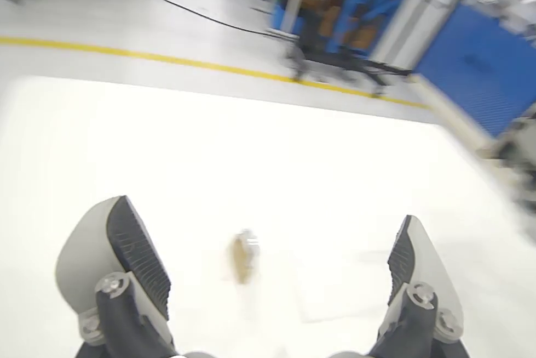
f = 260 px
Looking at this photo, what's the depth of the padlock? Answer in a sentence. The camera sees the padlock at a depth of 272 mm.
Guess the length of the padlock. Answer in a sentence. In the real world, the longest dimension of the padlock is about 61 mm.
